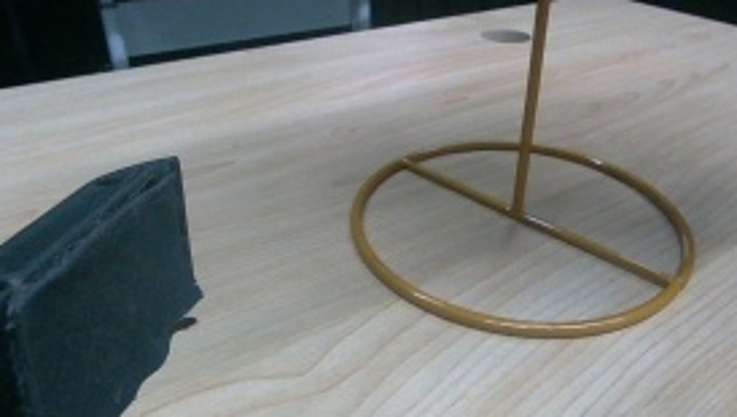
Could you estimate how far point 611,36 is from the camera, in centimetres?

55.4

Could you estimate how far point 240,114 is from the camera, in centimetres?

39.6

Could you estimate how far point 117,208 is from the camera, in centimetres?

7.8

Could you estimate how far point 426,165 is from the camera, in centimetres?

33.0

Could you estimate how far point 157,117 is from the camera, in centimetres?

39.4

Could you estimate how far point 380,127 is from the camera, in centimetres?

37.7

